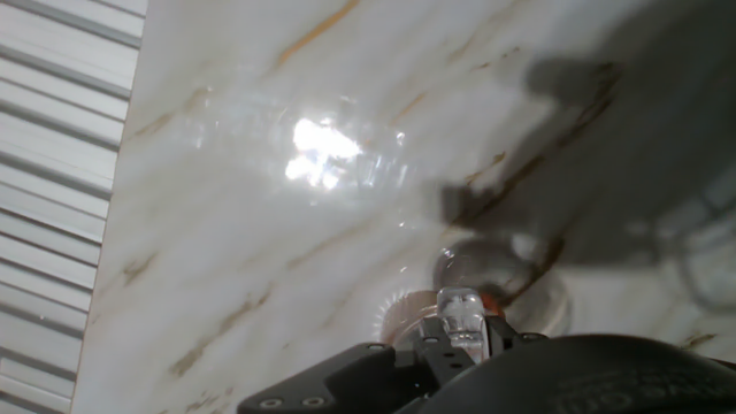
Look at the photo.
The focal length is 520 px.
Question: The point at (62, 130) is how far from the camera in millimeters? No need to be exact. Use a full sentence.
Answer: From the lens, the point at (62, 130) is about 459 millimeters away.

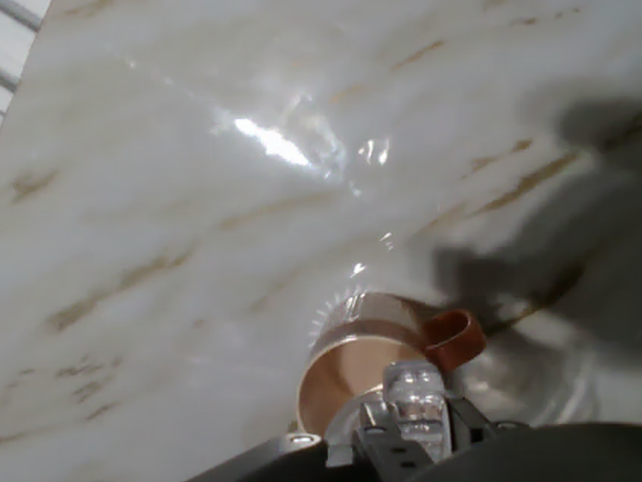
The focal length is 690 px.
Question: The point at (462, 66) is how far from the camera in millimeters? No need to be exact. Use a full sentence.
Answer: From the lens, the point at (462, 66) is about 444 millimeters away.

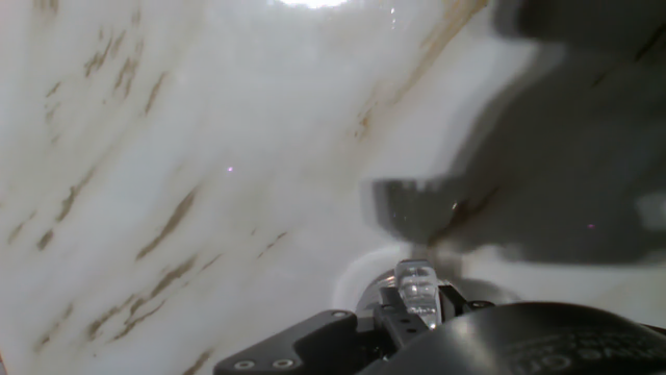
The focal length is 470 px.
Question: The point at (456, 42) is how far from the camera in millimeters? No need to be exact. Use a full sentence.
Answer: From the lens, the point at (456, 42) is about 248 millimeters away.

